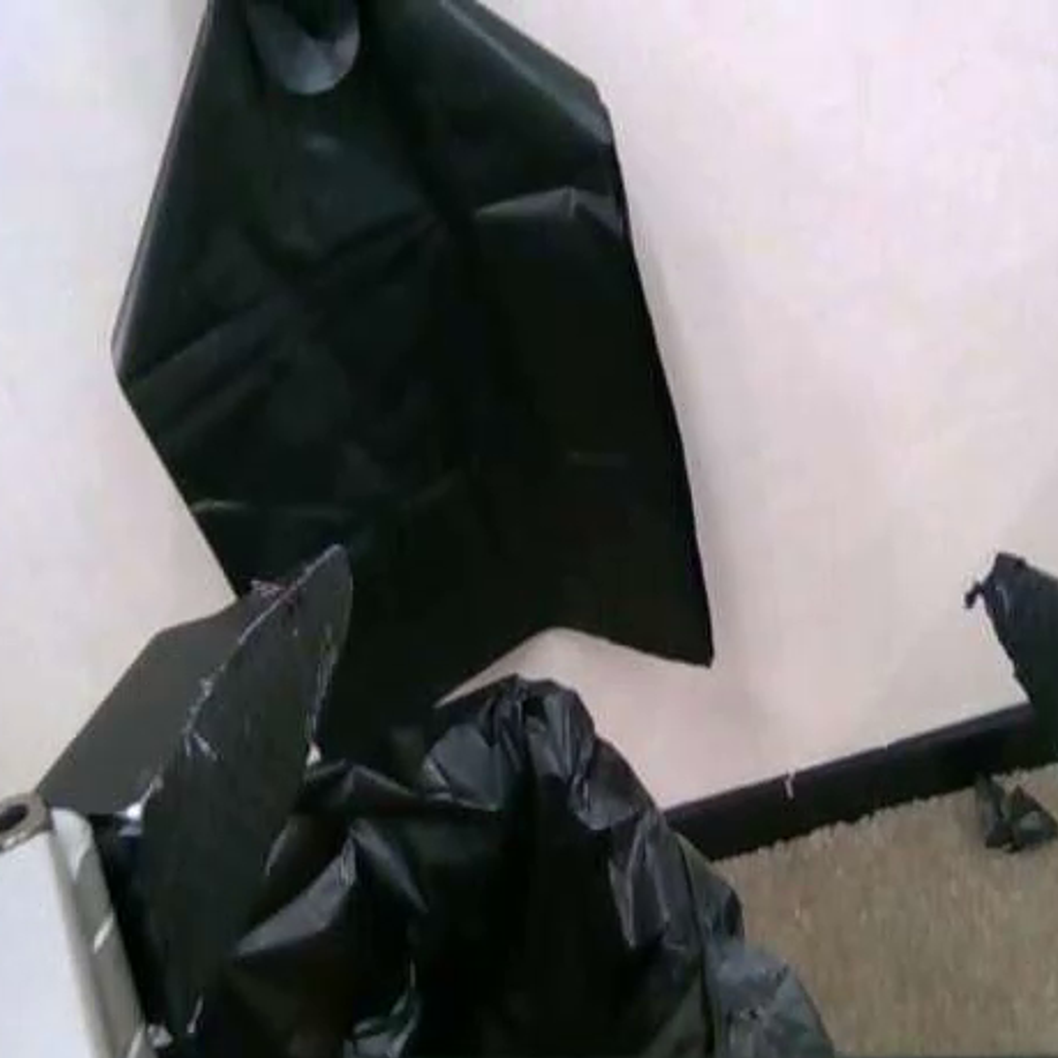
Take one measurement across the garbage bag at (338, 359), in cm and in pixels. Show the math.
True size ≈ 27.3 cm
Opposite edges: (135, 405), (641, 293)
Size in pixels = √((641 - 135)² + (405 - 293)²) = 518 px
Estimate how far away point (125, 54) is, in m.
0.39
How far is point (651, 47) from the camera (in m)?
0.39
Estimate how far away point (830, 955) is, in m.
0.53
